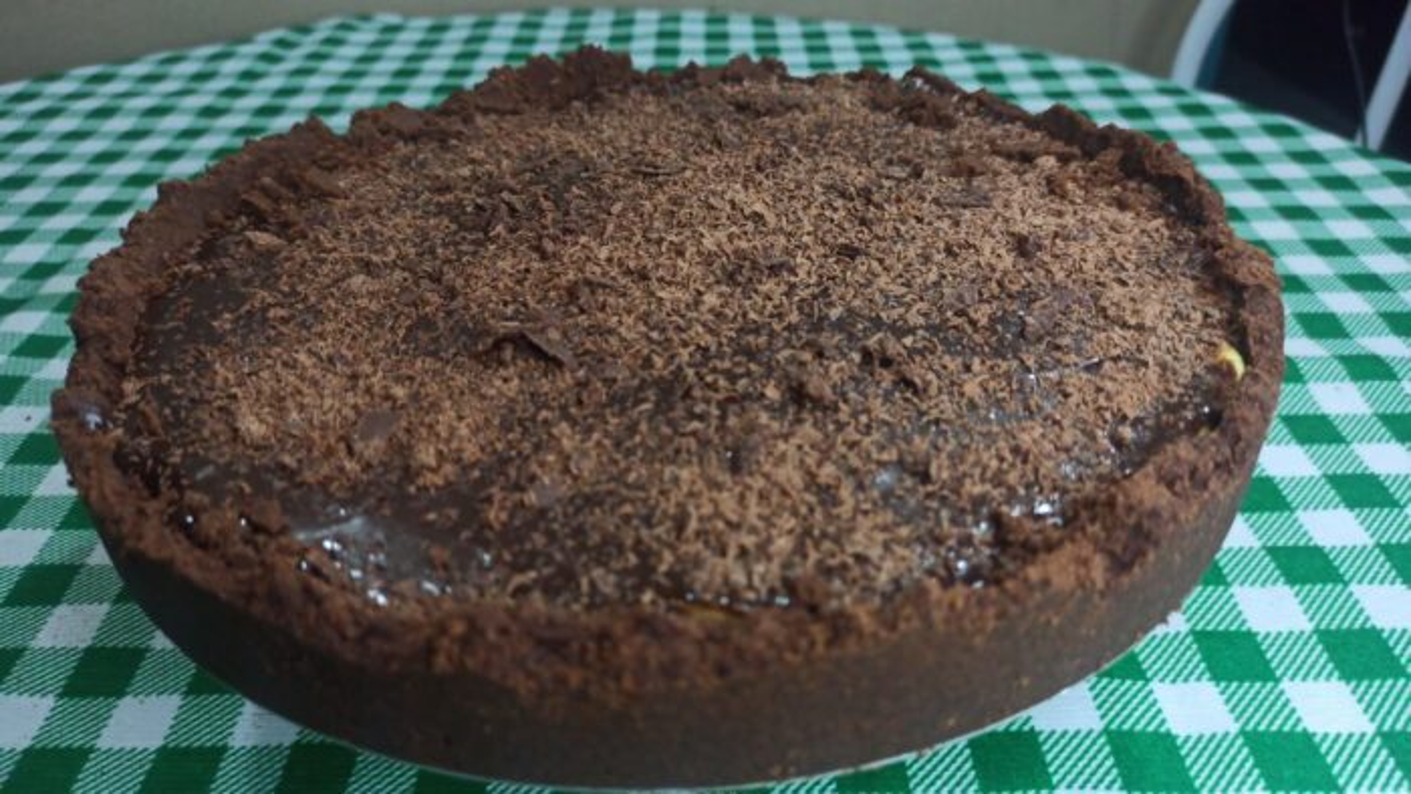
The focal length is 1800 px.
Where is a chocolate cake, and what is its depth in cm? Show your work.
Pixel: (668, 412)
Opposite edges: (63, 442), (1272, 381)
Span in the image = √((1272 - 63)² + (442 - 381)²) = 1211 px
Actual span ≈ 25.6 cm
Distance from the camera = focal length × actual span / span in the image = 1800 × 25.6 / 1211 = 38.1 cm
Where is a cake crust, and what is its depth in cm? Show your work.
Pixel: (627, 645)
Opposite edges: (93, 514), (1222, 535)
Span in the image = √((1222 - 93)² + (535 - 514)²) = 1129 px
Actual span ≈ 21.5 cm
Distance from the camera = focal length × actual span / span in the image = 1800 × 21.5 / 1129 = 34.3 cm
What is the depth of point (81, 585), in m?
0.448
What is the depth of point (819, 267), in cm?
42.2
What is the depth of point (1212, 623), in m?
0.433
